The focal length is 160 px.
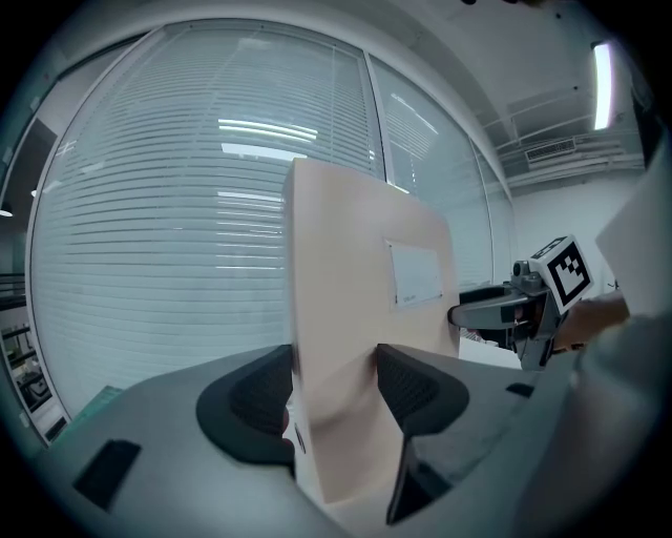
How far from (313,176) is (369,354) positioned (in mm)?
126

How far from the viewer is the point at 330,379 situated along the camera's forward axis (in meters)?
0.086

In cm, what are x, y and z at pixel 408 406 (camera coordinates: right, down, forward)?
(3.5, 6.6, 5.7)

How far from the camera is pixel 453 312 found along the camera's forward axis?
0.140 m

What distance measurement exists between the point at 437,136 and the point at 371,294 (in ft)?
3.308

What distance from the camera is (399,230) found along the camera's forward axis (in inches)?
4.55

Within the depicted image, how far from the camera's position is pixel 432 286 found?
0.129 meters

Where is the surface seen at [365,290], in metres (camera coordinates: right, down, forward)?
(0.019, 0.014, 0.101)

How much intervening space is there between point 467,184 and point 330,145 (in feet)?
2.936

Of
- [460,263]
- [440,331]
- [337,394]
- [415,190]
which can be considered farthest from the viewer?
[460,263]

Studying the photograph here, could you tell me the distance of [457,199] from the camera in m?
0.625

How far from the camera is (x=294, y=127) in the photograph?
0.314 meters

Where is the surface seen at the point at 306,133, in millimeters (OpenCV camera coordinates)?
(-77, -342, 328)

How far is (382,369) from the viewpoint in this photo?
0.290 ft

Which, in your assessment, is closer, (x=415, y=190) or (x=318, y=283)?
(x=318, y=283)

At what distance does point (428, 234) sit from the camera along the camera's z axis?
132 mm

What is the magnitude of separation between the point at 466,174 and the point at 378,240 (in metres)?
1.138

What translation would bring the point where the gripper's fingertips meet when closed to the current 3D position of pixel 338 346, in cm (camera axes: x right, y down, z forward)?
(-0.7, -0.6, -1.9)

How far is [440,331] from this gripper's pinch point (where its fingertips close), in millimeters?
95

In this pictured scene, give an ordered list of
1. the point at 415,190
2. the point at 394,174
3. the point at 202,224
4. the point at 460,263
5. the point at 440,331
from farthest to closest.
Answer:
the point at 460,263 > the point at 415,190 > the point at 394,174 > the point at 202,224 > the point at 440,331

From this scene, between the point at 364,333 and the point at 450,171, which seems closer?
the point at 364,333

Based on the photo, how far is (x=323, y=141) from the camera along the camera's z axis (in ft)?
1.143

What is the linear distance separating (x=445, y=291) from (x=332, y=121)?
1.674 ft

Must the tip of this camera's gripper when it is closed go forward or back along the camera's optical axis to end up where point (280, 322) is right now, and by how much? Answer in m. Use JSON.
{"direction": "forward", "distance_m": 0.197}

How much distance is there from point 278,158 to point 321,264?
0.345 m

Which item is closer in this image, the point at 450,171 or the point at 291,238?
the point at 291,238

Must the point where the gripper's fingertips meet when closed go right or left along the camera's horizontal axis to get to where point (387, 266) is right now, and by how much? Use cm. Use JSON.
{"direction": "right", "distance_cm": 2.8}
